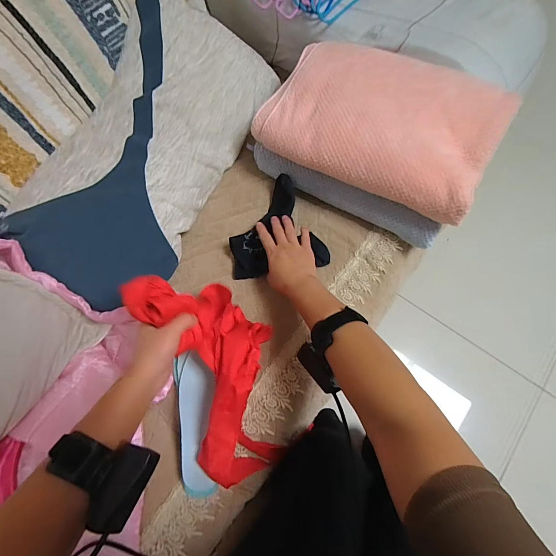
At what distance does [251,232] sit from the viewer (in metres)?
0.531

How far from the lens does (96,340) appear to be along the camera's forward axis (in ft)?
1.674

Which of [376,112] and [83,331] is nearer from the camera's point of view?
[376,112]

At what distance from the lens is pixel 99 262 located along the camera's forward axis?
49.6 centimetres

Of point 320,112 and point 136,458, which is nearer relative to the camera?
point 136,458

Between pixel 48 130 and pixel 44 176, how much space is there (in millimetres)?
90

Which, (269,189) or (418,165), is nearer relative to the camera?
(418,165)

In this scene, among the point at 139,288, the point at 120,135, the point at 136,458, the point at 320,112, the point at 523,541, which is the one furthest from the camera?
the point at 120,135

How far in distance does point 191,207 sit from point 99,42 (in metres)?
0.340

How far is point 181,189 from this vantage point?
1.767 feet

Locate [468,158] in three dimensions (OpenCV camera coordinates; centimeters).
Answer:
(27.0, -16.8, 43.7)

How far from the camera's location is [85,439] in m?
0.296

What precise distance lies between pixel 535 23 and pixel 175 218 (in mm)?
698

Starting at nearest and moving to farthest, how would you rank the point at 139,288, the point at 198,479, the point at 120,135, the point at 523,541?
the point at 523,541
the point at 139,288
the point at 198,479
the point at 120,135

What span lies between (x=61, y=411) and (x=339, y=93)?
630 millimetres

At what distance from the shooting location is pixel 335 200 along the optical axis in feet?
1.766

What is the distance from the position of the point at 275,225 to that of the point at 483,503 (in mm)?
416

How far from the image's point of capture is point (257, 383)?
47.1 centimetres

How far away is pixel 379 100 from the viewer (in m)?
0.460

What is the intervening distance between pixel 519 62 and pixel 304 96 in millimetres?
374

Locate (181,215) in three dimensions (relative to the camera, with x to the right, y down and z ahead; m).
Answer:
(-0.170, -0.110, 0.542)

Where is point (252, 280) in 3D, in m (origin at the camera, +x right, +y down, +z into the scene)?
(-0.043, 0.004, 0.532)

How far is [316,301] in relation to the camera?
15.82 inches
